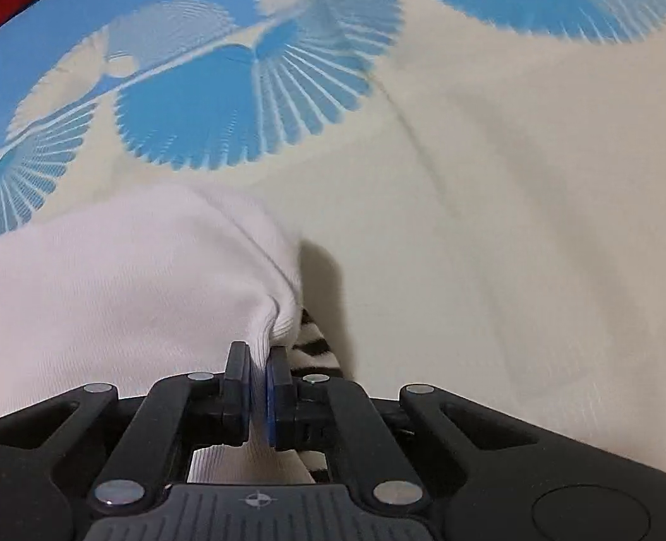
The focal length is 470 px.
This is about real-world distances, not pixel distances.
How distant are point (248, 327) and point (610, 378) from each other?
158 millimetres

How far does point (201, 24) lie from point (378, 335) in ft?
1.13

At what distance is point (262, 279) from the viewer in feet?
0.51

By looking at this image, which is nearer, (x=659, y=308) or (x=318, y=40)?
(x=659, y=308)

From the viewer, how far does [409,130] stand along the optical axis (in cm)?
26.5

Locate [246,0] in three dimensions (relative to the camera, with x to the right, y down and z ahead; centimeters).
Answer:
(-7.4, -25.4, 38.8)

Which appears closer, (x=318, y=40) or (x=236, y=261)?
(x=236, y=261)

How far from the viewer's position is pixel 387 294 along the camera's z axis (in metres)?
0.22

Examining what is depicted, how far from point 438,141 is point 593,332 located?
0.439 feet

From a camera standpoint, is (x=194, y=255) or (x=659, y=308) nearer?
(x=194, y=255)

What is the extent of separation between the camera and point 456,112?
264 millimetres

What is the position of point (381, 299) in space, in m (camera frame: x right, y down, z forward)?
(0.023, 0.014, 0.223)

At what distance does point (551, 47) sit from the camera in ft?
0.89

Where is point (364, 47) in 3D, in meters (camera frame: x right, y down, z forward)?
(0.027, -0.158, 0.310)

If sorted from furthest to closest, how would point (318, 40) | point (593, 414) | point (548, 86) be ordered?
1. point (318, 40)
2. point (548, 86)
3. point (593, 414)

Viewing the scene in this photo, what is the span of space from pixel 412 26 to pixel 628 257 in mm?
220

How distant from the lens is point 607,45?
0.26 meters

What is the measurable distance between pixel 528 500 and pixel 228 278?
117mm

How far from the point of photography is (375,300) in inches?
8.81

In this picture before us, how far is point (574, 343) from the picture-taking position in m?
0.19

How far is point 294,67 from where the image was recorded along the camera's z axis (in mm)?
319

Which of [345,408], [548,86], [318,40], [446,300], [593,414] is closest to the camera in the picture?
[345,408]

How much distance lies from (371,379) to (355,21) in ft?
0.87
